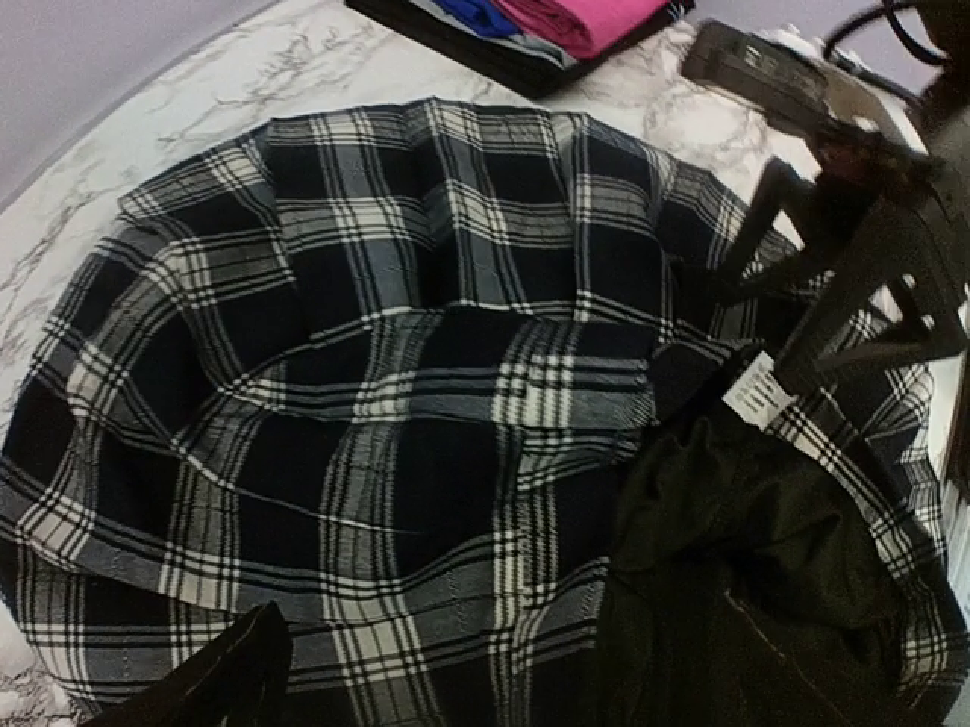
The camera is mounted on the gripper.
[request] how far do the fingers have to go forward to get to the plaid cloth at (355,370)
(Unit: millimeters) No need to be exact. Digits only.
[reply] 144
[request] What's the horizontal offset of the white label at (755,397) from the tool tip in this view, in millimeters? No need to be exact.
[reply] 135 right
[request] Left or right: where is the plaid cloth at (355,370) relative to the jaws?
[reply] left
[request] Suppose you drive the end effector forward by 200 mm. Would you still come up short of the white label at (755,397)? Write 1 for yes and 0 for no.
[reply] 0
